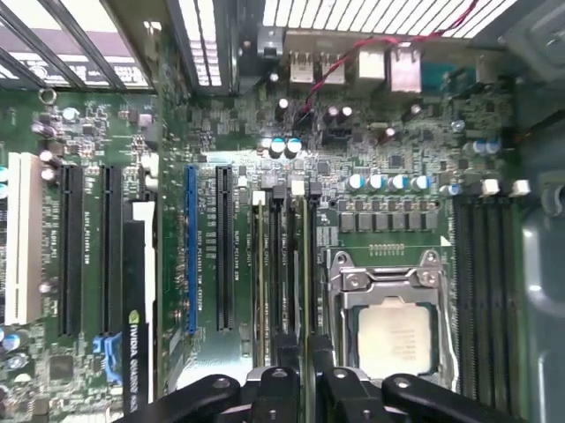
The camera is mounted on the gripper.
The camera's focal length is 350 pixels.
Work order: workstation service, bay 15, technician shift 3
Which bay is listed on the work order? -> Bay 15
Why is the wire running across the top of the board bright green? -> It isn't green; it's red.
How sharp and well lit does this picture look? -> It's brightly lit with some glare along the top, and the fine details look a bit soft.
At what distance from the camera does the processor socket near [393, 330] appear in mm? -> 200 mm or so.
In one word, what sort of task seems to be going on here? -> Assembly
